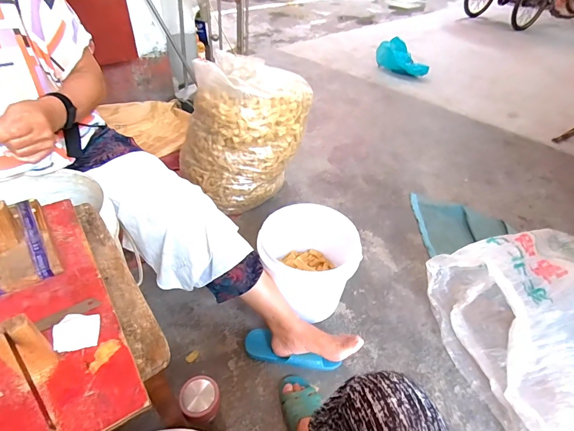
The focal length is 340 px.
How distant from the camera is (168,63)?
1.65 meters

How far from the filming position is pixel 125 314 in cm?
42.3

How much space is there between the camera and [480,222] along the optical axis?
3.973ft

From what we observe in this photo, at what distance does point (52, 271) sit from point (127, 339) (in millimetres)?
139

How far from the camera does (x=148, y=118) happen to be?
158.1cm

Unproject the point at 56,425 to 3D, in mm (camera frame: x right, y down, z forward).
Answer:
(-214, 195, 319)

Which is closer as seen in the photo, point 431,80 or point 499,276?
point 499,276

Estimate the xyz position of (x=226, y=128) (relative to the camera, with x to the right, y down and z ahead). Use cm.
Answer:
(-17.7, -25.4, 100.9)

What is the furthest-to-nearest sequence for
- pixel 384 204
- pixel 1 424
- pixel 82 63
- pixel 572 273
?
pixel 384 204 → pixel 572 273 → pixel 82 63 → pixel 1 424

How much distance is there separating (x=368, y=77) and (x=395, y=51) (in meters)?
0.22

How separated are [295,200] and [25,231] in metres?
0.90

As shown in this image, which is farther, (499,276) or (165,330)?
(165,330)

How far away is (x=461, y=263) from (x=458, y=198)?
1.980 feet

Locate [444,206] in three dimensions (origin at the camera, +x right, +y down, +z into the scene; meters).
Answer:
(0.575, -0.034, 1.258)

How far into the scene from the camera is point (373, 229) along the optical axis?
47.32 inches

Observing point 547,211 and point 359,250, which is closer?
point 359,250

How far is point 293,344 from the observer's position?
77.9 cm

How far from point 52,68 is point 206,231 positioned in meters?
0.44

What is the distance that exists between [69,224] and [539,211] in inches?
58.51

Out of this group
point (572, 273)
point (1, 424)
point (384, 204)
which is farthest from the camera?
point (384, 204)

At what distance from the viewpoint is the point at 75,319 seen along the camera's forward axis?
0.39m

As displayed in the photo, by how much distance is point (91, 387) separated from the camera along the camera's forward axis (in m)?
0.35

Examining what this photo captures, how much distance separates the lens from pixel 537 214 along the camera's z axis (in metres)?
1.27
